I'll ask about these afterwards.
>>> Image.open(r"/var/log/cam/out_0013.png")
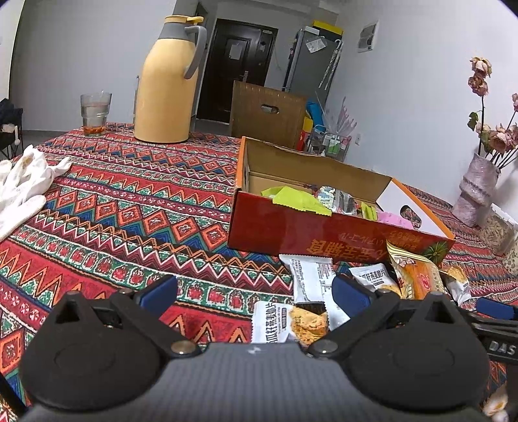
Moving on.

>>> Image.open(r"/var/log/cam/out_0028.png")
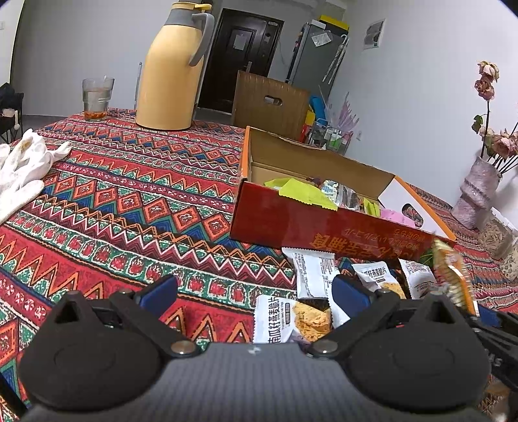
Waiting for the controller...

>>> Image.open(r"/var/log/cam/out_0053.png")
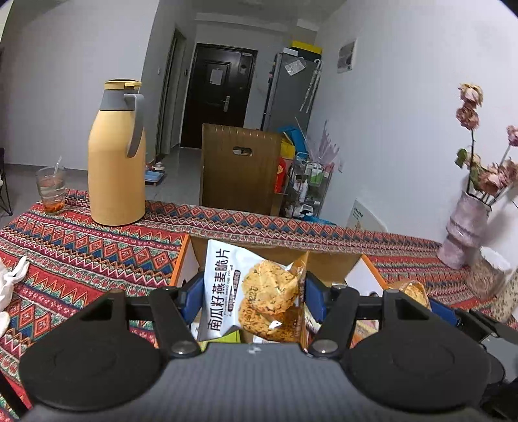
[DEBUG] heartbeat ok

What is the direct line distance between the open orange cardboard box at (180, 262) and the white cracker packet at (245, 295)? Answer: approximately 20.4 centimetres
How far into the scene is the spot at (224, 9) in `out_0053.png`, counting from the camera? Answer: approximately 301.6 centimetres
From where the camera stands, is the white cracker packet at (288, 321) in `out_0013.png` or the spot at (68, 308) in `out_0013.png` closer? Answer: the spot at (68, 308) in `out_0013.png`
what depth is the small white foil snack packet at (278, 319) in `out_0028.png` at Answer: approximately 16.7 centimetres
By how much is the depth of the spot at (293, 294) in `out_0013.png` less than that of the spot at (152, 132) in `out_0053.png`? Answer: 273.5 centimetres
